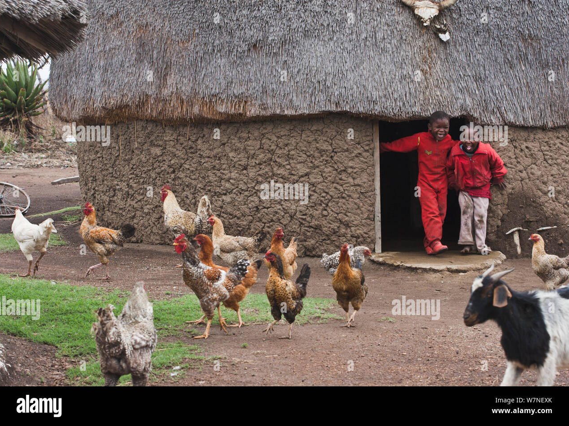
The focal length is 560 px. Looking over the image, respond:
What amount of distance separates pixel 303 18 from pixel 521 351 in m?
6.66

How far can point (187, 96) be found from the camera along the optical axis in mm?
8734

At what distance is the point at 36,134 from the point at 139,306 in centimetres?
1660

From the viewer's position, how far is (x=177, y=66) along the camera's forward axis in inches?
350

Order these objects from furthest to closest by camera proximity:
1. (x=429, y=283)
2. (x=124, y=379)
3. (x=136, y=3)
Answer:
(x=136, y=3) > (x=429, y=283) > (x=124, y=379)

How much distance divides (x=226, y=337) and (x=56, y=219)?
288 inches

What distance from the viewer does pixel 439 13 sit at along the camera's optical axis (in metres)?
8.67

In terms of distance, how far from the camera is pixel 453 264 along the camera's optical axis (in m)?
8.12

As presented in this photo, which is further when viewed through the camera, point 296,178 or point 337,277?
point 296,178

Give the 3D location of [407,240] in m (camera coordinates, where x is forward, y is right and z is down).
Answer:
(10.62, 2.34, 0.53)

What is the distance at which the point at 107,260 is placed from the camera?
7581 mm

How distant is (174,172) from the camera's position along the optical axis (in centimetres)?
936

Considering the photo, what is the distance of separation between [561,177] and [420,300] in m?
3.70

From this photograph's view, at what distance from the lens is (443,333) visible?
565 cm

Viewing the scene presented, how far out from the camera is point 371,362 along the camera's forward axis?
4.79 m

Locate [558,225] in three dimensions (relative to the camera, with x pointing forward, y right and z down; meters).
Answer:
(8.78, 4.31, 0.19)

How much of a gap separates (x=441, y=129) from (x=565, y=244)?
9.20 ft

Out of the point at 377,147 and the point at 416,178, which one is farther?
the point at 416,178

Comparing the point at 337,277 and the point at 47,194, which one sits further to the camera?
the point at 47,194

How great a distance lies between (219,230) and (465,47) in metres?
4.69

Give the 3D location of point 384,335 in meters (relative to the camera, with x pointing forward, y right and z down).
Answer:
(5.57, 1.00, 1.23)

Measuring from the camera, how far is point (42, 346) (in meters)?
4.91

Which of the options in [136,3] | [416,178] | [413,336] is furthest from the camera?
[416,178]
